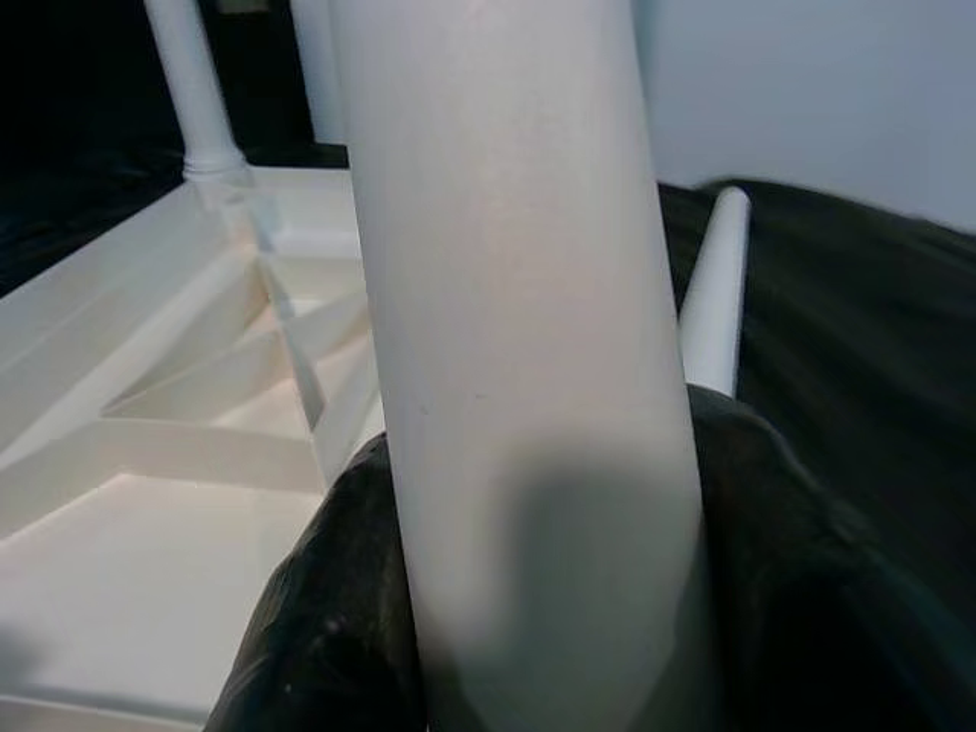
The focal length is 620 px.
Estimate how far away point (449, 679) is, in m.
0.065
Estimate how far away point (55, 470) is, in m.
0.251
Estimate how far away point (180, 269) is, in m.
0.388
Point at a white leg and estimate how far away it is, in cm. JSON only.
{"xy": [513, 232], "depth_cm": 6.2}
